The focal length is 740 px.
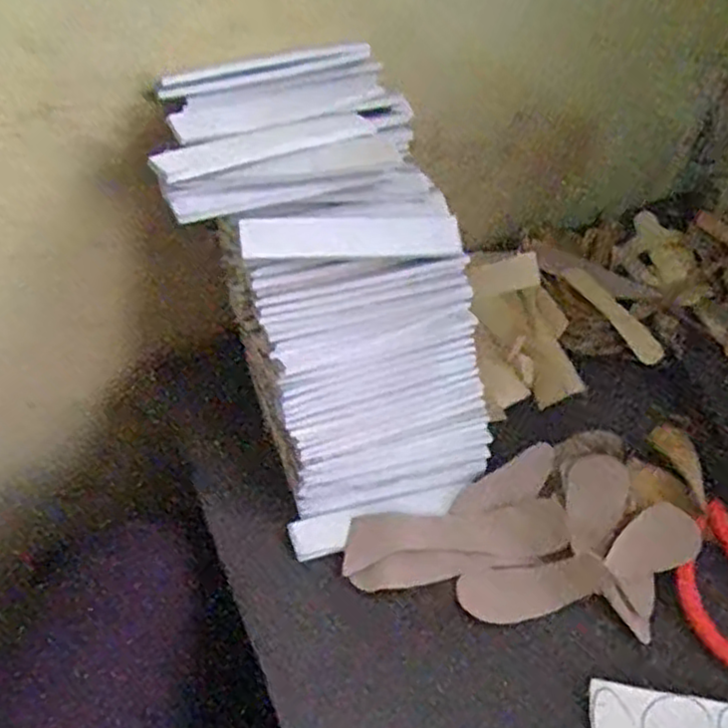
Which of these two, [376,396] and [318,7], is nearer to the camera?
[376,396]

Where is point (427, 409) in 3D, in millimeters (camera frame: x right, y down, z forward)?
(34, 25, 396)

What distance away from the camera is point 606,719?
0.341m

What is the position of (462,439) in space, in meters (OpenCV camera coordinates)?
(0.054, 0.042, 0.405)

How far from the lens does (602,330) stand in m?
0.480

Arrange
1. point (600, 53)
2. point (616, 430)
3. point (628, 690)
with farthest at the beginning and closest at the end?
point (600, 53), point (616, 430), point (628, 690)

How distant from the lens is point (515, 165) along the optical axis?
534 millimetres

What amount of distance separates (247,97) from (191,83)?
0.086ft

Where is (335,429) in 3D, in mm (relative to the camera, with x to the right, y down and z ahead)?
(-15, 34, 381)

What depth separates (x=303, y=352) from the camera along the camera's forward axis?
36.0 cm

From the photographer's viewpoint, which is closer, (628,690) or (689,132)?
(628,690)

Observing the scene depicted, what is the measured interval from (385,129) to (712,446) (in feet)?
0.886

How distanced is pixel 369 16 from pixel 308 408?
0.825 feet

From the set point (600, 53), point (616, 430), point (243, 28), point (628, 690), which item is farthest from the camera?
point (600, 53)

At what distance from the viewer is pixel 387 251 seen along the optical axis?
36.0 centimetres

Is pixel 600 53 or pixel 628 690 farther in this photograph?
pixel 600 53

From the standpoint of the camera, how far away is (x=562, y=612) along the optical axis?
37.2cm

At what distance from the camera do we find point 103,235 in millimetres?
451

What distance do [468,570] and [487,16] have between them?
0.359 m

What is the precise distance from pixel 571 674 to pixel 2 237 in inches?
14.85

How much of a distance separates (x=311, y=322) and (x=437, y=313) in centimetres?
6.8

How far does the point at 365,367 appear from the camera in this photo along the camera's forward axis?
1.235 ft

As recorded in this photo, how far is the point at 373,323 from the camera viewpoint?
0.369 metres
